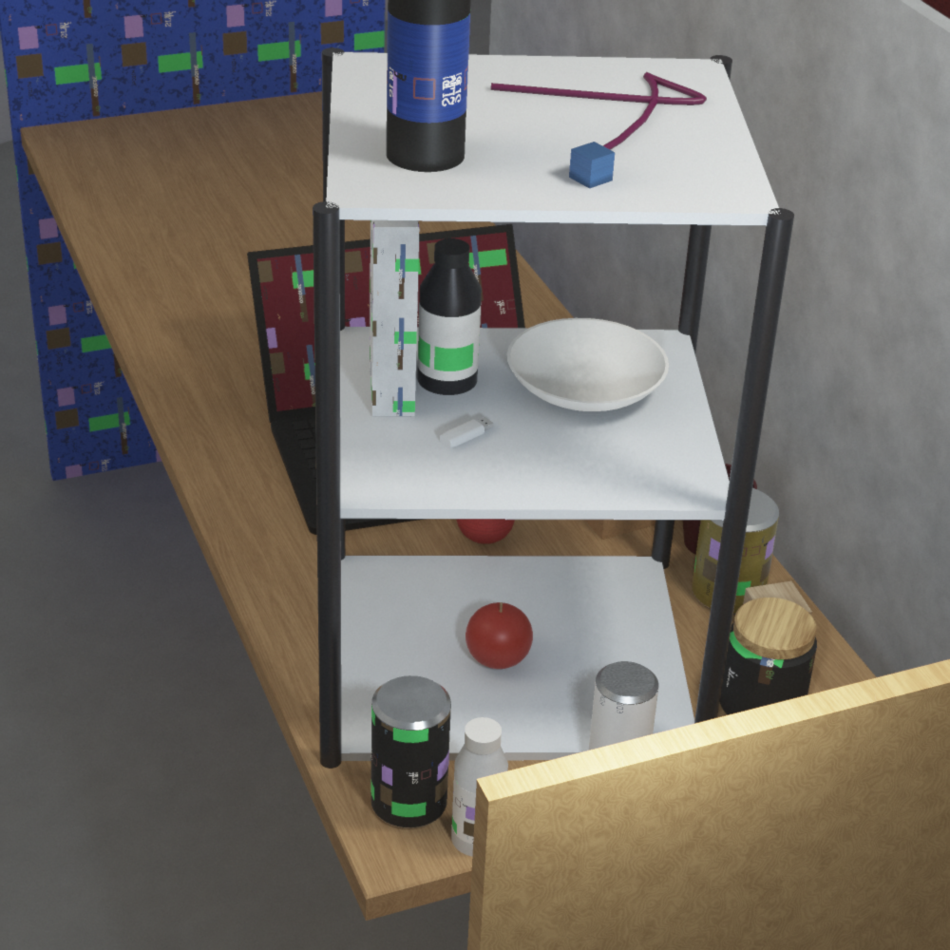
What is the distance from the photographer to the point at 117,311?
227.2 centimetres

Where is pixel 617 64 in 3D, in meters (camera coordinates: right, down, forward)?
(0.121, -0.348, 1.568)

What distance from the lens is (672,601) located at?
6.070ft

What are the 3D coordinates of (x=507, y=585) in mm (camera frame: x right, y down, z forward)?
(33, 110, 1846)

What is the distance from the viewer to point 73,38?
2.641m

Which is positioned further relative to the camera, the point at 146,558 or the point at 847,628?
the point at 146,558

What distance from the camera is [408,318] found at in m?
1.544

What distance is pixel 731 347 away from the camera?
233.9 centimetres

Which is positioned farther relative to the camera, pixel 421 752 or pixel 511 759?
pixel 511 759

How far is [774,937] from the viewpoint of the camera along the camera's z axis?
1.315 m

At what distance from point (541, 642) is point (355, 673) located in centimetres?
18.3

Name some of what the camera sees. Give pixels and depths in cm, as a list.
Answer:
- plug [465, 432]: 156.8 cm

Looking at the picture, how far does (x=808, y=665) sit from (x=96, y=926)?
105.7 centimetres

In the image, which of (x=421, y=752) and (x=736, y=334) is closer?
(x=421, y=752)

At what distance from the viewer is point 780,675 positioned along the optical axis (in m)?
1.654

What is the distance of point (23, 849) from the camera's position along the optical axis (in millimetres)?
2381

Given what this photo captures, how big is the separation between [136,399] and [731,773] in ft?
3.754

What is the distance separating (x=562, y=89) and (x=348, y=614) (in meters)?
0.571
